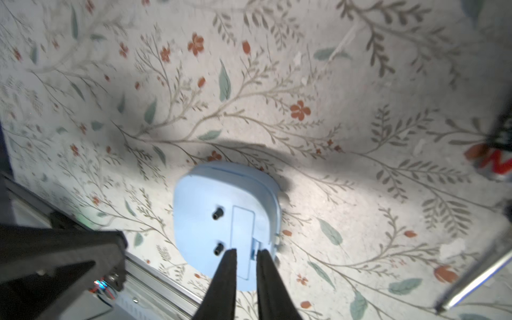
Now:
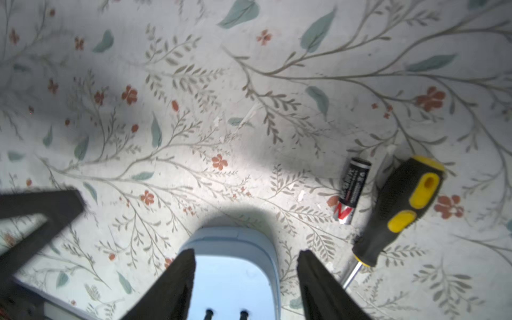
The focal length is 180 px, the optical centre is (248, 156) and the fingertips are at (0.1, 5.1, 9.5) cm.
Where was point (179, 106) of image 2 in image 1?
[250, 47]
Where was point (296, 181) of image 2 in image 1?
[412, 127]
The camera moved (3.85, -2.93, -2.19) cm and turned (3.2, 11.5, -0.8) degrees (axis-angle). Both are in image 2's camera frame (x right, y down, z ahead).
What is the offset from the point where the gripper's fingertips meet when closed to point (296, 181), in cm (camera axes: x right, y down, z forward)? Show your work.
Same point in image 1: (412, 127)
Lens distortion: small
Without the rotation = (412, 127) rotated by (-3.2, -11.5, 0.8) degrees = (355, 142)
Shift in x = 355 - 296 = 59 px
Pixels from centre = 355 - 248 = 107 px
Depth = (focal length × move right - pixels from centre × move ahead) / shift = (180 × 3.85 - 107 × (-2.19)) / 59 = (693 - (-234.33)) / 59 = 927.33 / 59 = 15.7 cm
Right of the camera ≈ 4.2 cm
Down from the camera ≈ 2.0 cm
Offset = (right, down, depth) - fingertips = (4.2, 2.0, 15.7) - (0.1, 5.1, 9.5) = (4.1, -3.1, 6.2) cm
Is that point where the fingertips would close? no
